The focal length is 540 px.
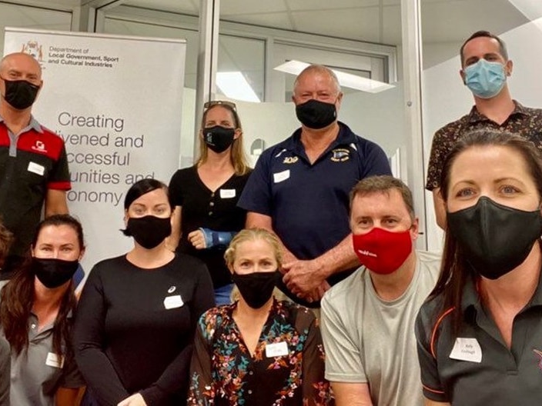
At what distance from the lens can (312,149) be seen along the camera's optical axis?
250cm

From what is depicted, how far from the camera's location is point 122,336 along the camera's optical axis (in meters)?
2.13

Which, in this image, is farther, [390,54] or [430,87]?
[390,54]

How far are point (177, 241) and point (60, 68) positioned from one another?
1547mm

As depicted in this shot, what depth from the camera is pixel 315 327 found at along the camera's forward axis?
6.74 ft

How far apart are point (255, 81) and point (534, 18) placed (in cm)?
195

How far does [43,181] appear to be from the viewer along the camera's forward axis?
281cm

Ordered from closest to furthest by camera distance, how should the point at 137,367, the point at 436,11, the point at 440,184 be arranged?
the point at 440,184
the point at 137,367
the point at 436,11

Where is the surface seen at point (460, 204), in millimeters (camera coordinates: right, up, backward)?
(410, -4, -1173)

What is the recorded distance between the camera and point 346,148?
2454mm

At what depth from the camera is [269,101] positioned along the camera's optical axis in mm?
3721

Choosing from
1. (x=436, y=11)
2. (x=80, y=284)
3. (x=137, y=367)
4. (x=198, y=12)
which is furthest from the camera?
(x=198, y=12)

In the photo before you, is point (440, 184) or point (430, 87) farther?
point (430, 87)

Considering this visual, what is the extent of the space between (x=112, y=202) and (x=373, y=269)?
2032mm

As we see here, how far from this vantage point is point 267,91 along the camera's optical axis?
155 inches

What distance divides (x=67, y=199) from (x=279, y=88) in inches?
65.7

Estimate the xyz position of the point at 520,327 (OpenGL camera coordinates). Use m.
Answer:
(0.52, -0.26, -1.12)

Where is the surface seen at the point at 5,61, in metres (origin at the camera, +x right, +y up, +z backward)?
(-1.34, 0.71, -2.71)

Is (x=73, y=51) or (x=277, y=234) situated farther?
(x=73, y=51)

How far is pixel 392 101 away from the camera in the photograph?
3.13 metres

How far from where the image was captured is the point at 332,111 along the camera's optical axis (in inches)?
96.2

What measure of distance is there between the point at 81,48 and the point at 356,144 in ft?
6.59

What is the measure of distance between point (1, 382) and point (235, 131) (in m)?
1.51
